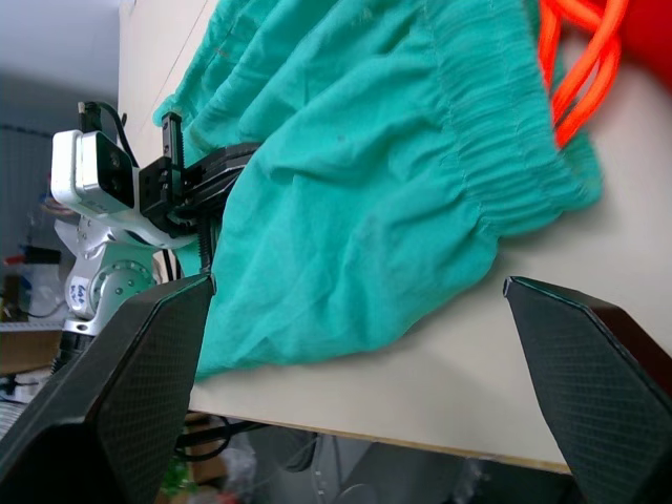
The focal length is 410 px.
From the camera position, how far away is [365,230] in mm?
149

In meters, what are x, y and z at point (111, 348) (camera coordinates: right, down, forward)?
(-0.034, 0.015, 0.063)

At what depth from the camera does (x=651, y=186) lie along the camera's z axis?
0.328ft

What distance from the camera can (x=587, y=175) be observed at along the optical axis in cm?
11.0

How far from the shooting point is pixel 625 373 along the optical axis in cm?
6.2

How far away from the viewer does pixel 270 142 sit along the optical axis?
182 mm

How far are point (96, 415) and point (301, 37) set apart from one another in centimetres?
19.7

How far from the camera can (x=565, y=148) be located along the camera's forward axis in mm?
113

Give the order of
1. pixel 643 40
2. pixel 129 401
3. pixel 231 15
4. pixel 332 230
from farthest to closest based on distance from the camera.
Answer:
pixel 231 15 > pixel 332 230 > pixel 643 40 > pixel 129 401

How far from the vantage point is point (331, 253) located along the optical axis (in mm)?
166

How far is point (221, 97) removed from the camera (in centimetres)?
25.8

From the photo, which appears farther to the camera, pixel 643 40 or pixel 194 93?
pixel 194 93

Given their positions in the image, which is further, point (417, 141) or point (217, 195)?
point (217, 195)

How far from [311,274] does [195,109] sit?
0.21 meters

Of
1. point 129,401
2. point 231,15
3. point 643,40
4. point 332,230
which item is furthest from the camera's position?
point 231,15

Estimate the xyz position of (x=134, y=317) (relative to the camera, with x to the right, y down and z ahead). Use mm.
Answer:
(-34, 12, 69)

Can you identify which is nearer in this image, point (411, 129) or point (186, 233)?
point (411, 129)

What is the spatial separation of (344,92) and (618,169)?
93 mm

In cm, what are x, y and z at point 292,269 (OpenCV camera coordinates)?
(-1.8, 0.9, 17.5)

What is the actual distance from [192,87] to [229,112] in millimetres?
66

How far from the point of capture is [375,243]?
145 mm

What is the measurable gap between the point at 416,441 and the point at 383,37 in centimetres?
15.4

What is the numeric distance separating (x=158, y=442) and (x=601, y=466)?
0.244 ft
